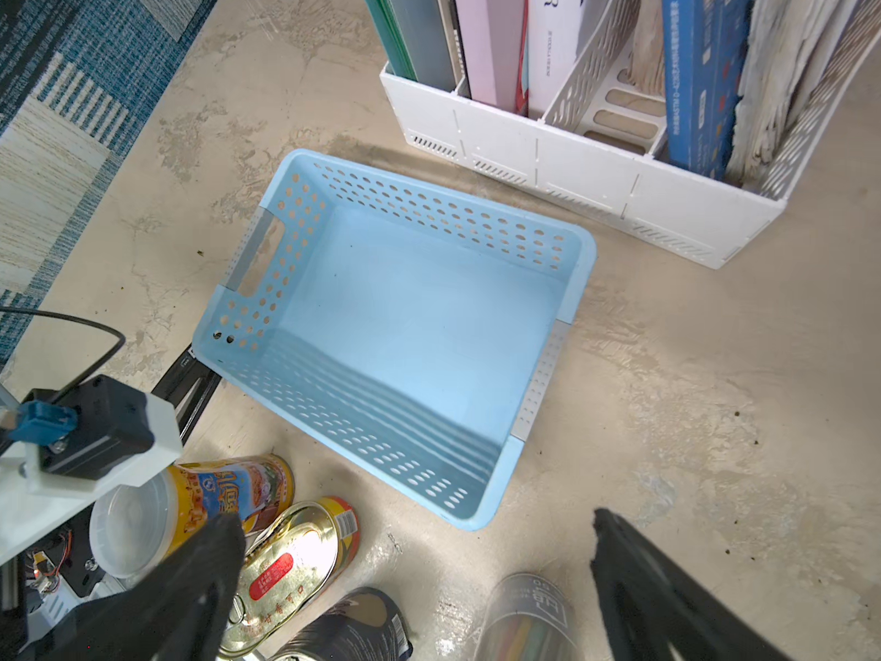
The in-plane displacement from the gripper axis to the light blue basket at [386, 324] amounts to 0.03 m left and 0.08 m down.
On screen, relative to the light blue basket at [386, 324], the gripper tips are lower.
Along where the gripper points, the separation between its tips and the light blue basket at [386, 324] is 0.28 m.
